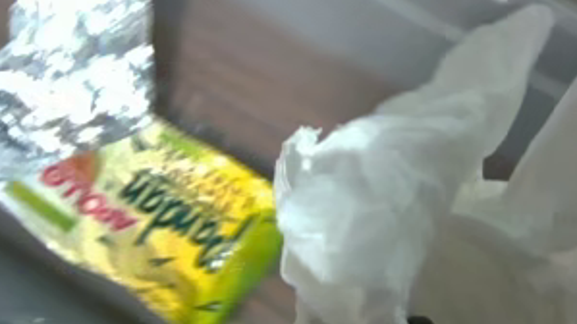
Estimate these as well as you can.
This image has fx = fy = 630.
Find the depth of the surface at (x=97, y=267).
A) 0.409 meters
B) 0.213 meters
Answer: B)
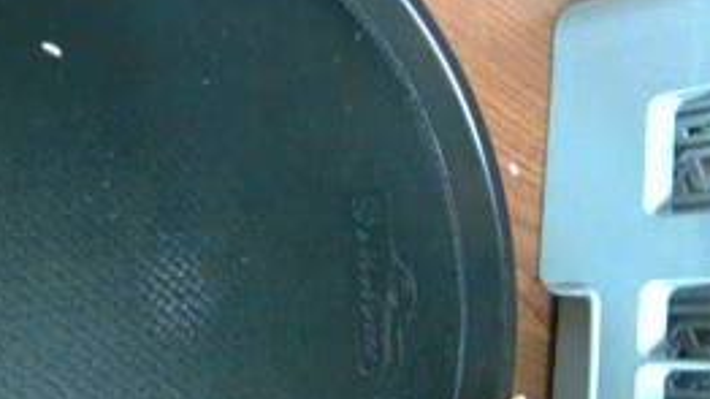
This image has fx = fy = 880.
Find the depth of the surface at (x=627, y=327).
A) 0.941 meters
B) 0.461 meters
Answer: B)
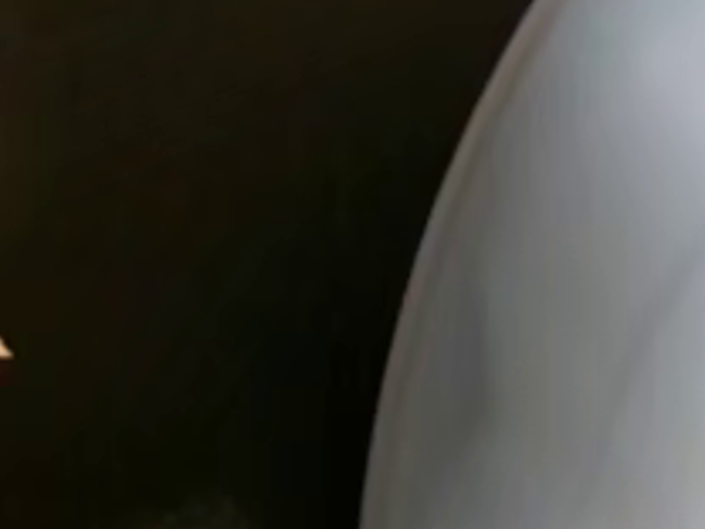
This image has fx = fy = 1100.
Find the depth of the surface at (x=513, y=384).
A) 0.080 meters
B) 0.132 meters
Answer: B)
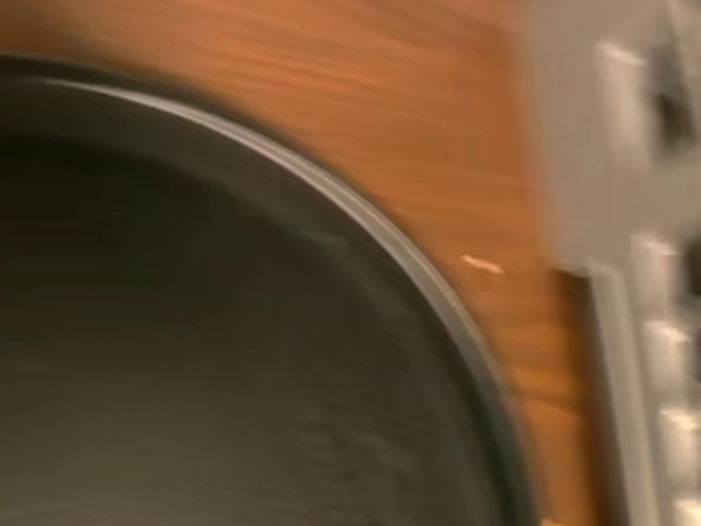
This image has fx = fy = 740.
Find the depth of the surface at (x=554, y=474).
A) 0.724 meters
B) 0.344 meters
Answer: B)
